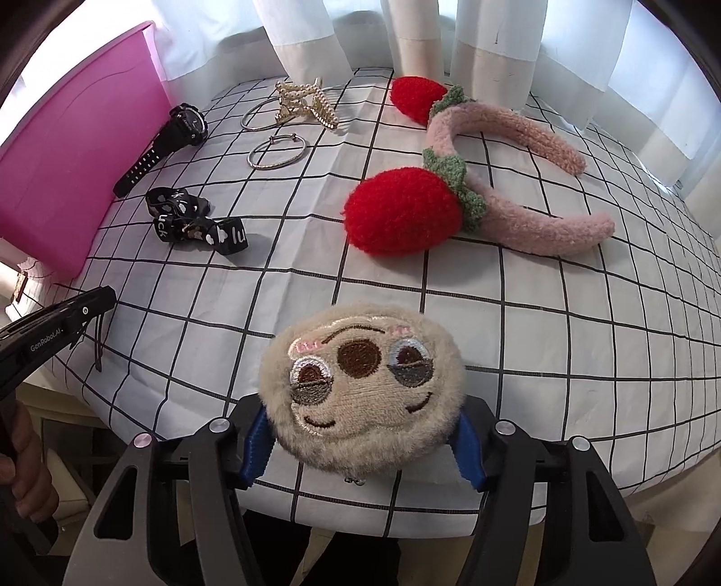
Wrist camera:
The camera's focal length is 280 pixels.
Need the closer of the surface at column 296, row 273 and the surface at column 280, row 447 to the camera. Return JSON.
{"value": "surface at column 280, row 447"}
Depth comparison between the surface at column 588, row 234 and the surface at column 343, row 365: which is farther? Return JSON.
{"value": "surface at column 588, row 234"}
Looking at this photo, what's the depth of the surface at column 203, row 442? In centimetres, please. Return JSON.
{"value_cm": 6.4}
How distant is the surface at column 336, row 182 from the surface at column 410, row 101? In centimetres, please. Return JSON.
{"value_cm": 10.3}
